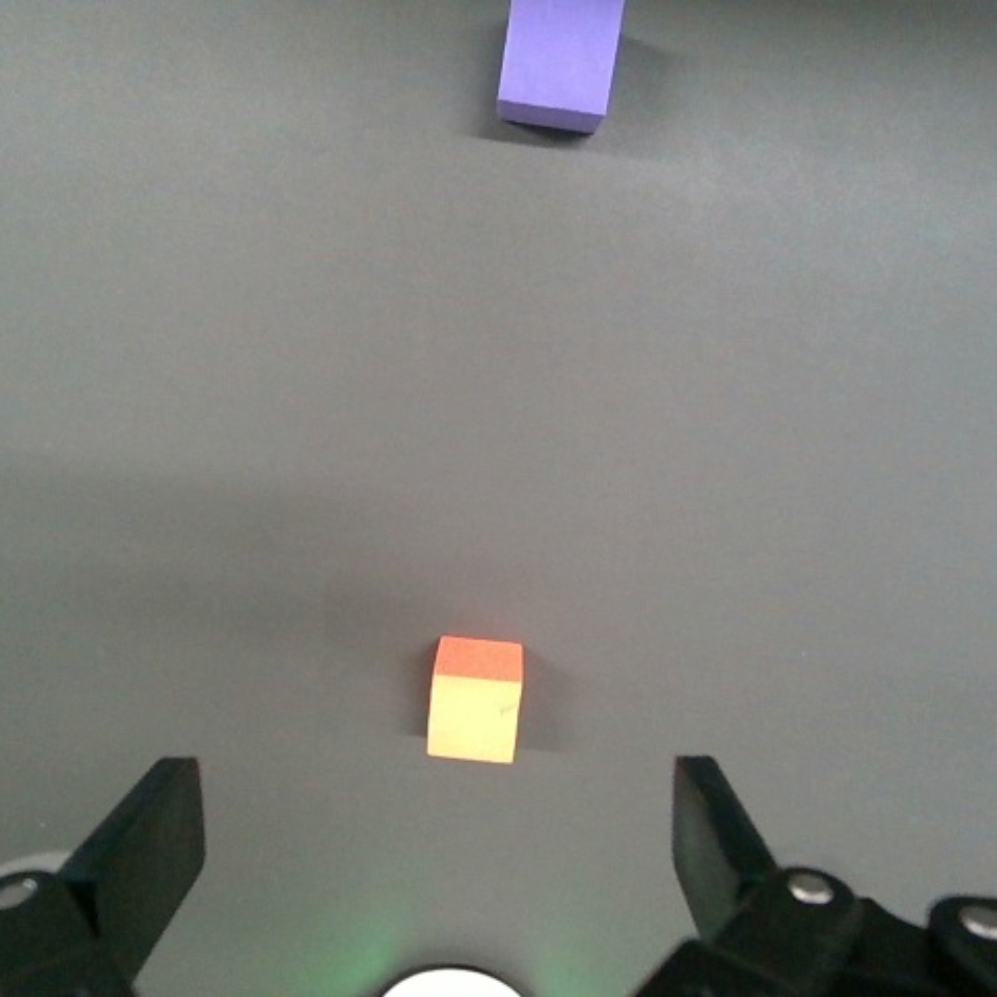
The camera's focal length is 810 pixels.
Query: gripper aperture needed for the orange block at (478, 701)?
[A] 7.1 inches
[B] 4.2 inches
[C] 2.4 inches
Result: C
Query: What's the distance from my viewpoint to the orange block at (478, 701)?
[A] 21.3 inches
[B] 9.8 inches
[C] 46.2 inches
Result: A
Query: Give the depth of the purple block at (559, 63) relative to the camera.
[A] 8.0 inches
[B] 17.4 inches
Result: B
